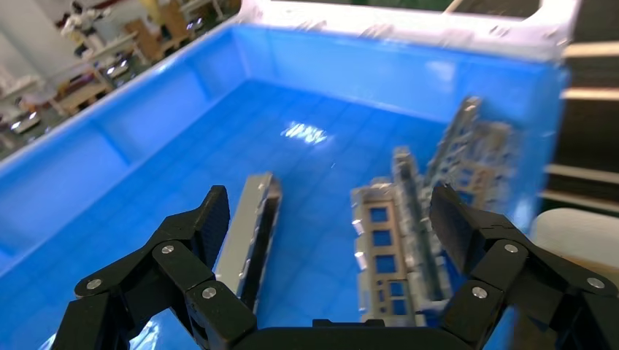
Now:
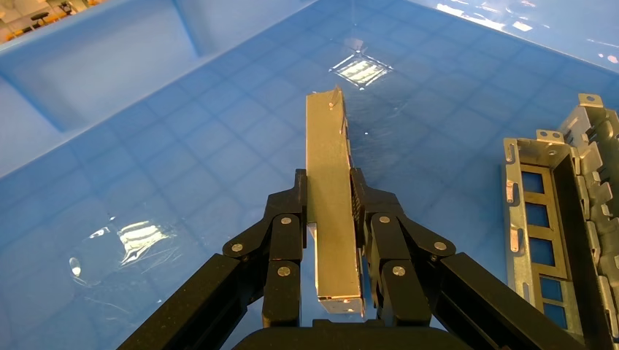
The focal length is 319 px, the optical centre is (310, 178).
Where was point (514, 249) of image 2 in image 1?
[361, 268]
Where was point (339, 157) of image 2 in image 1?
[235, 230]
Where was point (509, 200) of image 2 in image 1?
[358, 233]
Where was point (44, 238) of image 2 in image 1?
out of view
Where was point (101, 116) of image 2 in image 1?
[48, 232]
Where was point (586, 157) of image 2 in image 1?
[400, 193]
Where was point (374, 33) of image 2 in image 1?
[267, 118]
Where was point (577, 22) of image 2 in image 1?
[398, 91]
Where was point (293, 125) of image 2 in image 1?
hidden
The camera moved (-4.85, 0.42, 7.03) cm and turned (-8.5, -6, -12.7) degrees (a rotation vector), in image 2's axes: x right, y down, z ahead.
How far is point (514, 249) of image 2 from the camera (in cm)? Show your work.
Same point in image 1: (361, 268)
Lens distortion: small
Corrected for the turn = (361, 268) rotated by (8.5, 6, 12.7) degrees = (378, 233)
Disparity in x = 378 - 514 = -136 px
Pixels from centre = 378 - 310 = 68 px
Depth = (focal length · move right - pixels from centre · move ahead) / disparity = (319 · (-4.85) - 68 · 7.03) / (-136) = (-1547.15 - 478.04) / (-136) = -2025.19 / (-136) = 14.9 cm
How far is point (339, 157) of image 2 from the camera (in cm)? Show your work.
Same point in image 1: (235, 230)
Lens distortion: small
Corrected for the turn = (235, 230) rotated by (8.5, 6, 12.7) degrees = (266, 168)
Disparity in x = 266 - 339 = -73 px
Pixels from centre = 266 - 310 = -44 px
Depth = (focal length · move right - pixels from centre · move ahead) / disparity = (319 · (-4.85) - (-44) · 7.03) / (-73) = (-1547.15 - (-309.32)) / (-73) = -1237.83 / (-73) = 17.0 cm
